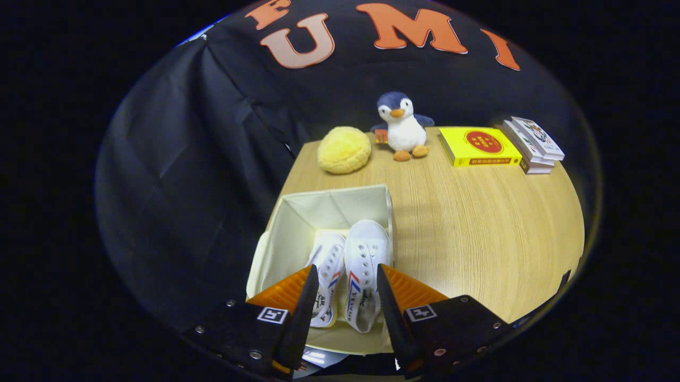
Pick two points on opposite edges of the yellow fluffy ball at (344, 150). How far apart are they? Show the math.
Physical size ≈ 15.8 cm
Endpoints: (317, 150), (371, 150)
Size in pixels = 371 - 317 = 54 px
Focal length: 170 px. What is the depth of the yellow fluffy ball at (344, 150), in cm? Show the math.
Distance = focal length · physical size / size in pixels = 170 · 15.8 / 54 = 49.7 cm
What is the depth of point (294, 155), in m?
1.03
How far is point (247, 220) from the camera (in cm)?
83.2
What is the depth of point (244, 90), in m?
0.61
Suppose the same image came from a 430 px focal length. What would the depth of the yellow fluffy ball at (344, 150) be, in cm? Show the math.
Distance = focal length · physical size / size in pixels = 430 · 15.8 / 54 = 125.8 cm
